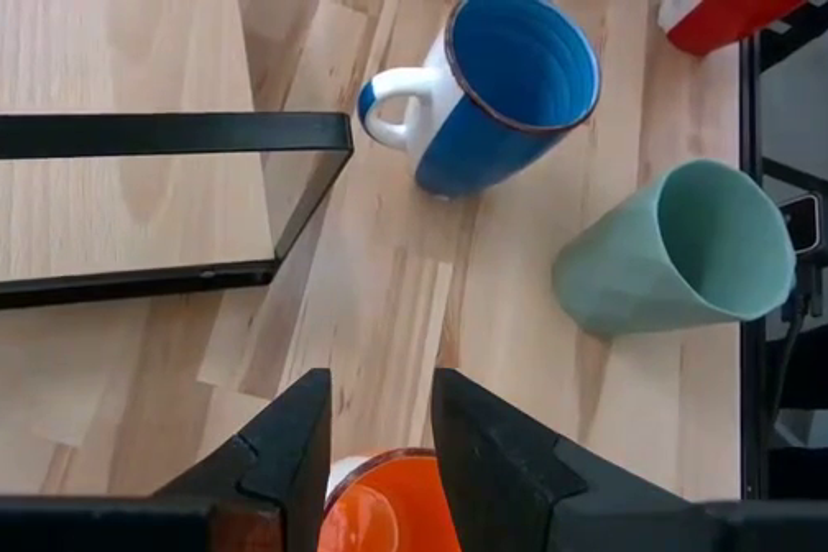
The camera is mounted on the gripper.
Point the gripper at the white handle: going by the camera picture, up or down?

up

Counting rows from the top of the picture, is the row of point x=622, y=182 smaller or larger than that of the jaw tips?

smaller

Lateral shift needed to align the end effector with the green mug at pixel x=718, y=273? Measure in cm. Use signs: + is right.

21.8

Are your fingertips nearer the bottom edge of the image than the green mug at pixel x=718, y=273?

yes

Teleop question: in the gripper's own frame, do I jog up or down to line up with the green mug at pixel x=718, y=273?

down

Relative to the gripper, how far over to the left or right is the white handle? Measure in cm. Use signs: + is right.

2.0

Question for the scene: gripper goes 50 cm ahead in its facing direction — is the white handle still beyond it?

no

